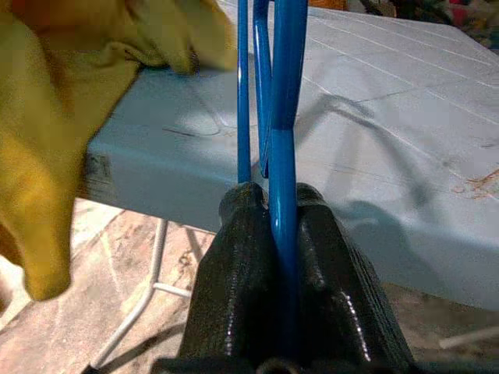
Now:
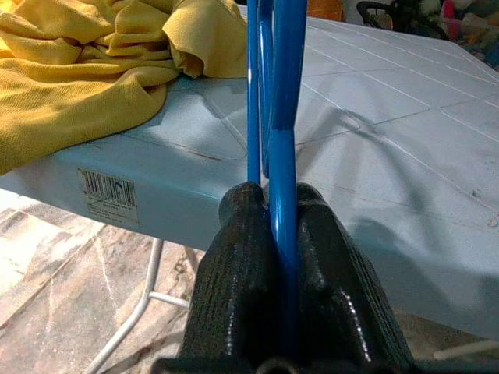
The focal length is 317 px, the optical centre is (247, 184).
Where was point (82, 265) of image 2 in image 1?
[89, 259]
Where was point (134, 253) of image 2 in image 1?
[140, 247]
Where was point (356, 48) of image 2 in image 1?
[351, 34]
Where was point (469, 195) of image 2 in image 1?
[445, 167]
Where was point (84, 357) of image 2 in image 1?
[92, 347]
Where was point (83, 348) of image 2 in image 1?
[91, 339]
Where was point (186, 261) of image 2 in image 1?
[191, 254]
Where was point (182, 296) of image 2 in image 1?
[187, 287]
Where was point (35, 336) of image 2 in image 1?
[45, 327]
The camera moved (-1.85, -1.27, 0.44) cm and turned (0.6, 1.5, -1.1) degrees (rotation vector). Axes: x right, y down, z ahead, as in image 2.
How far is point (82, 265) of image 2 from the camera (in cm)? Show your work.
In image 1: (89, 259)
Lens distortion: small
With the camera's turn undone = (89, 259) rotated by (-0.6, -1.5, 1.1) degrees = (77, 260)
Disparity in x = 77 - 82 = -5 px, too small to triangulate
Estimated depth ~ 95.4 cm
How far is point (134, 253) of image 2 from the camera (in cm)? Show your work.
In image 1: (140, 247)
Lens distortion: small
With the camera's turn undone = (140, 247) rotated by (-0.6, -1.5, 1.1) degrees = (129, 249)
Disparity in x = 129 - 134 = -5 px, too small to triangulate
Estimated depth ~ 101.2 cm
